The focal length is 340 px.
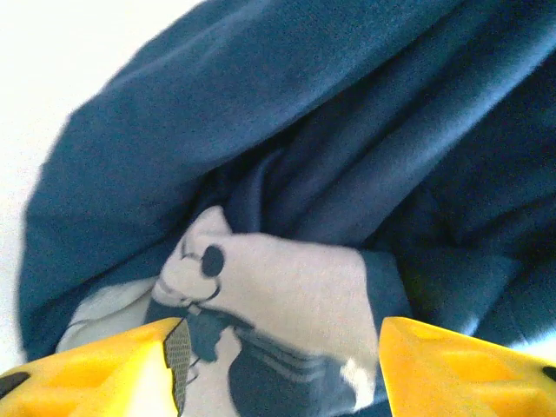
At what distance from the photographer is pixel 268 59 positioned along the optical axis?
0.097 meters

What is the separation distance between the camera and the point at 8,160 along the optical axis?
19.9cm

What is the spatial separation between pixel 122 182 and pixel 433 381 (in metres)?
0.120

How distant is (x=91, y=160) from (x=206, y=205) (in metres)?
0.048

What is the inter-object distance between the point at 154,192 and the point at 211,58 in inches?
2.24

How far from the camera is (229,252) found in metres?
0.133

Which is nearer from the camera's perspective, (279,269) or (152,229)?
(279,269)

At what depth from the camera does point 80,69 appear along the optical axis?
0.235m

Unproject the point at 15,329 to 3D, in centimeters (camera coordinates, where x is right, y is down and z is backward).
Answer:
(-13.4, 6.2, -17.2)

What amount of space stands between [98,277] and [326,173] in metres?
0.119

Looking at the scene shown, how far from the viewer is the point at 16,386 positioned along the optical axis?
0.061 m

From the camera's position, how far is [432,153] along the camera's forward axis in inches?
4.22

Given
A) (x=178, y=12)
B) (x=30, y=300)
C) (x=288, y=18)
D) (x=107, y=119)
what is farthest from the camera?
(x=178, y=12)

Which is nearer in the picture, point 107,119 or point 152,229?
point 107,119

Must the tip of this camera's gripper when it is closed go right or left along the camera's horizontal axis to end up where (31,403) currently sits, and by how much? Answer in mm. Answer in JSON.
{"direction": "left", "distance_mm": 44}

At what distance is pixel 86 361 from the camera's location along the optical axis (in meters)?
0.071

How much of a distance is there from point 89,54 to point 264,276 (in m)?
0.219

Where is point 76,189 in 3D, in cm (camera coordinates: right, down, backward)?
(-8.0, -0.7, -13.5)

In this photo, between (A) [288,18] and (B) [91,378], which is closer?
(B) [91,378]

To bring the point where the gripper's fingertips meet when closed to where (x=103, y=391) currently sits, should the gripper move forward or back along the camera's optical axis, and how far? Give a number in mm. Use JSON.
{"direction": "back", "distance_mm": 35}

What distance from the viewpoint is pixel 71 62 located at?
0.771 ft

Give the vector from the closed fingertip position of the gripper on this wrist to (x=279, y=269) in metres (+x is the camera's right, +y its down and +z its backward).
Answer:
(-0.001, -0.011, -0.037)

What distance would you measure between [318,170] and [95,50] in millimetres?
214

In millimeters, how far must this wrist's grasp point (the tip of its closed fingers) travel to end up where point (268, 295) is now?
37

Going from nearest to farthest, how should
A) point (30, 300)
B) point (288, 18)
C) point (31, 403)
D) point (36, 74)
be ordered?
point (31, 403) < point (288, 18) < point (30, 300) < point (36, 74)

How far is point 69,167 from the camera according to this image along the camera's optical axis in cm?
13.4

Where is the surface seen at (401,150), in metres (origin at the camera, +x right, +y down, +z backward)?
(0.039, -0.018, -0.109)
